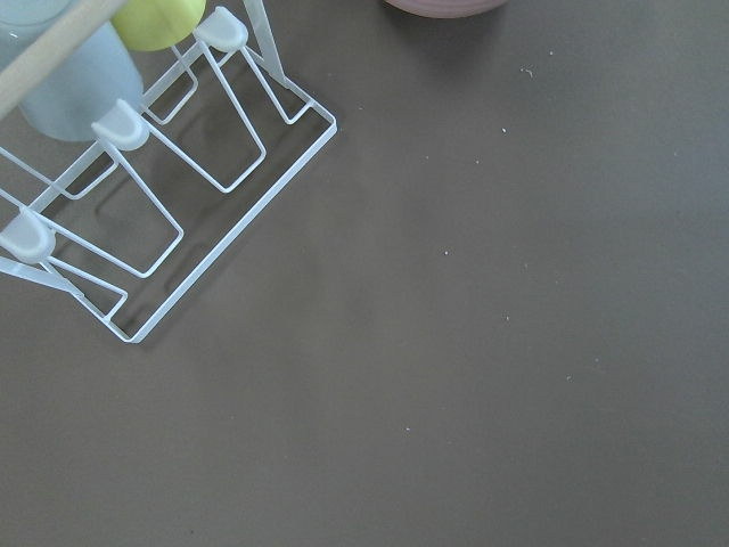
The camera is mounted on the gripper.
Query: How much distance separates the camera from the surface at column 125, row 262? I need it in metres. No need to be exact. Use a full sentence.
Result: Seen from the camera, the surface at column 125, row 262 lies at a depth of 0.40 m.
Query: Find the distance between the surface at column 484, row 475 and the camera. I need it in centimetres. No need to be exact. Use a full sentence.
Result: From the viewpoint of this photo, the surface at column 484, row 475 is 37 cm away.
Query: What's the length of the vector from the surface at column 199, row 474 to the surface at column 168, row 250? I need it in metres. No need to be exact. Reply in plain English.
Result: Straight-line distance, the surface at column 199, row 474 to the surface at column 168, row 250: 0.17 m.
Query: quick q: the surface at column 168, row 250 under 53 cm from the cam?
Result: Yes.
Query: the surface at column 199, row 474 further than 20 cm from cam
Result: Yes.
